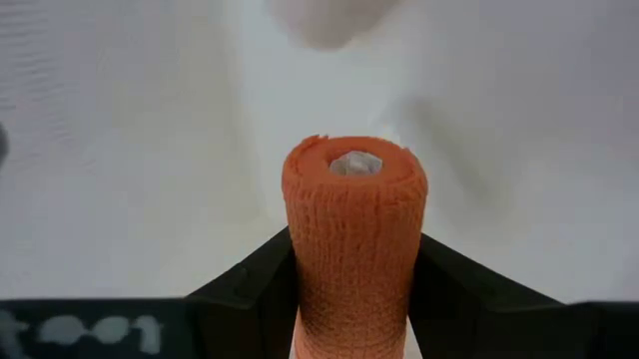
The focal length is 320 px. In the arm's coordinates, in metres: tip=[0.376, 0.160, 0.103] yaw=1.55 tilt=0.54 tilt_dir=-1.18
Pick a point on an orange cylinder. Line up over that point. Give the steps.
Orange cylinder: pixel (355, 229)
Going straight down, the gripper lands at: (351, 238)
Offset right in the picture: about 0.010 m
Offset up in the picture: about 0.026 m
Picture right, in the arm's axes = (cos(yaw), sin(yaw)) = (cos(1.55), sin(1.55)) = (0.021, 1.000)
Picture up, in the arm's axes = (-sin(yaw), cos(yaw)) = (-1.000, 0.021)
Move = offset right * picture right + offset up * picture up = 0.010 * (0.021, 1.000) + 0.026 * (-1.000, 0.021) = (-0.026, 0.011) m
Target = tip + move = (0.376, 0.160) + (-0.026, 0.011) = (0.350, 0.171) m
Distance to move = sqrt((-0.026)^2 + 0.011^2) = 0.028 m
Lined up before moving (within 0.02 m)? 0.028 >= 0.02, so no
